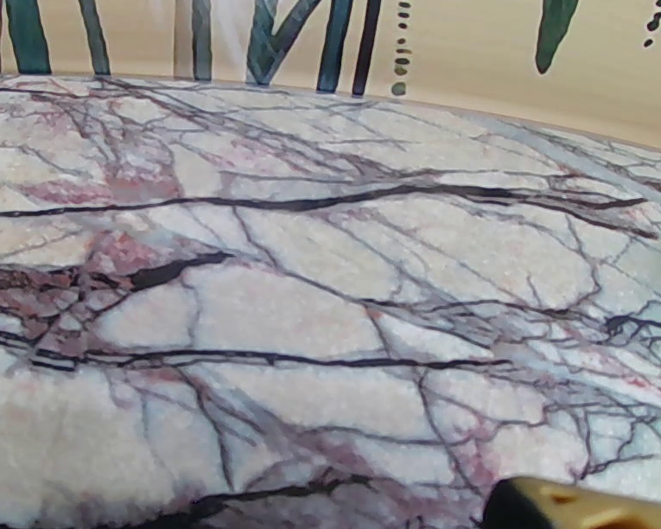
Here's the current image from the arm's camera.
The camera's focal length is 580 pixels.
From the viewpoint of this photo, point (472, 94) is 456 millimeters away.
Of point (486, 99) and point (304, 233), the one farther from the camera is point (486, 99).
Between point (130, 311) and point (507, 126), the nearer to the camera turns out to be point (130, 311).
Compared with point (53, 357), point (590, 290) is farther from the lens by 90 millimeters.
